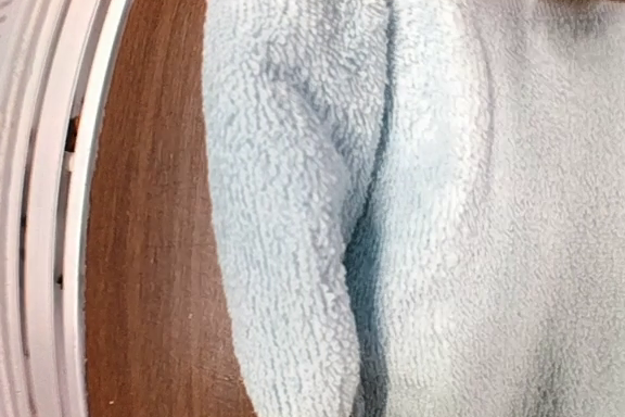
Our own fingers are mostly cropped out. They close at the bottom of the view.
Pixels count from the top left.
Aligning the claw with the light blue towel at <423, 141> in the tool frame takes 27 mm right and 70 mm up.
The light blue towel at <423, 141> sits 78 mm from the gripper's fingertips.
